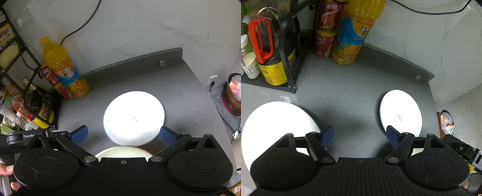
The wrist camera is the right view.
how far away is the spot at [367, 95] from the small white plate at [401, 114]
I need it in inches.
5.2
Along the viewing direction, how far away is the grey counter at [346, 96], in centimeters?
31.5
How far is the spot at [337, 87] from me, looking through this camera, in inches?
12.4
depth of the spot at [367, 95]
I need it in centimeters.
34.4
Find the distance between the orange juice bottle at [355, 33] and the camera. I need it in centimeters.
23.7
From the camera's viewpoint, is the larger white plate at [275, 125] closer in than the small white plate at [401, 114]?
yes
